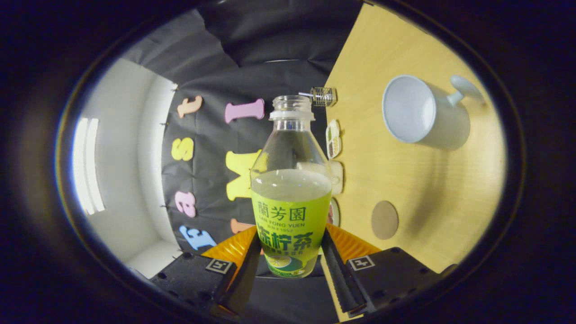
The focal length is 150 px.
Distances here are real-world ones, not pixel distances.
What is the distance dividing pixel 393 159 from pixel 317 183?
0.815 feet

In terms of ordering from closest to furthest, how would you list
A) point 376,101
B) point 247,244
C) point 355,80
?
point 247,244
point 376,101
point 355,80

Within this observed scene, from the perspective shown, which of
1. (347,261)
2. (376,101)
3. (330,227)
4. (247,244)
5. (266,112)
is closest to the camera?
(347,261)

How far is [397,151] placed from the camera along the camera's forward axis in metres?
0.229

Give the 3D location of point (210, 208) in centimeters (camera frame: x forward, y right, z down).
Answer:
(86.2, -57.2, 34.8)

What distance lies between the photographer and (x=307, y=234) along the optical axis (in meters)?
0.094

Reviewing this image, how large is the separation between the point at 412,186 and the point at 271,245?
237 mm

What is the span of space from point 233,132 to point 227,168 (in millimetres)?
263

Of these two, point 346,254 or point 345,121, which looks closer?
point 346,254

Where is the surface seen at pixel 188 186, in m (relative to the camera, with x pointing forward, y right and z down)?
(0.871, -0.774, 0.184)

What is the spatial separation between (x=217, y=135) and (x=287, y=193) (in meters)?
0.952

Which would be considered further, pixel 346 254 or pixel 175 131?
pixel 175 131

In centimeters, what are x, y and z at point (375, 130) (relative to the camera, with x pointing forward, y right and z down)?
(31.4, 21.2, -10.0)

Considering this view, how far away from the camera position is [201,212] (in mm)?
864

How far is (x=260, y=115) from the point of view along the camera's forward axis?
2.738 feet

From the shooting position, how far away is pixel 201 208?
0.865 meters

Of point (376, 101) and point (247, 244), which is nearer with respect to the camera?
point (247, 244)

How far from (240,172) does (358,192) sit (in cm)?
67.7

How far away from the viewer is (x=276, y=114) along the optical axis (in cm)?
9.6

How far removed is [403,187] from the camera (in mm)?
203

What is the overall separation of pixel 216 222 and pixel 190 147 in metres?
0.656

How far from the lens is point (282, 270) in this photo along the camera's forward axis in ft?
0.342

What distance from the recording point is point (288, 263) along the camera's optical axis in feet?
0.327
